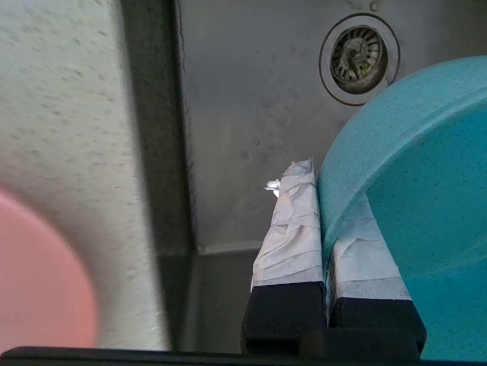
The drain strainer: how wide? In centimetres, please.
8.8 cm
What's the distance to the drain strainer from the camera position? In centimetres, please.
45.3 cm
Say which is nearer to the lens: the pink plate or the teal bowl.
the teal bowl
